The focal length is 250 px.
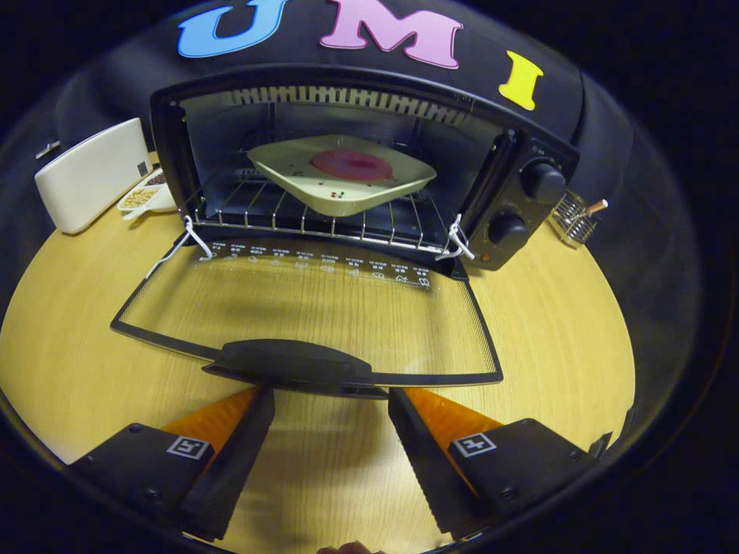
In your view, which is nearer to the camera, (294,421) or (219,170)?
(294,421)

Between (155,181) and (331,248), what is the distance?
0.308 m

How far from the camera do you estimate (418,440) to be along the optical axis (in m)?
0.087

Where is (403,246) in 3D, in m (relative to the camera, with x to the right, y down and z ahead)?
(0.032, -0.032, 0.229)

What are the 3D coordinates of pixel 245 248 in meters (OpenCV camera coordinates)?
(-0.121, -0.034, 0.225)

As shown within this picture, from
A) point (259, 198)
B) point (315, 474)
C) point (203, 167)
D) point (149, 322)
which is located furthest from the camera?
point (259, 198)

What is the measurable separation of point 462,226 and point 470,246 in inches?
1.00

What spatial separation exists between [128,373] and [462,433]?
0.763ft

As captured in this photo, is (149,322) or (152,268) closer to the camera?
(149,322)

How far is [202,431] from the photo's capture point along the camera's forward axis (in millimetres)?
70

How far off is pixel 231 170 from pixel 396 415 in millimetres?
306

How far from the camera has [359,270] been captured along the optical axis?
0.774 feet

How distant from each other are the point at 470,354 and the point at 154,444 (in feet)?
0.752

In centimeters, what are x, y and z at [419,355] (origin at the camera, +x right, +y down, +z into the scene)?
(4.1, 7.1, 19.0)

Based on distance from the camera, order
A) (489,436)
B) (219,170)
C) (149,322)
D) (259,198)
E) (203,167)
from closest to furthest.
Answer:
(489,436), (149,322), (203,167), (219,170), (259,198)

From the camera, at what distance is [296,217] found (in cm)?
21.3

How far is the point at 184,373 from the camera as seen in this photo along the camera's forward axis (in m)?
0.134

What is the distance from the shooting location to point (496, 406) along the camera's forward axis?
171 millimetres

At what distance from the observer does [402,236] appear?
22.7 centimetres

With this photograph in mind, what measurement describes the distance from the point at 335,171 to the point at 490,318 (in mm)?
218

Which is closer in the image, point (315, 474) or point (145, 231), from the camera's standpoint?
point (315, 474)

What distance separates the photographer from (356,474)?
0.385 ft

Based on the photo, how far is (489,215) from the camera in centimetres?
18.9
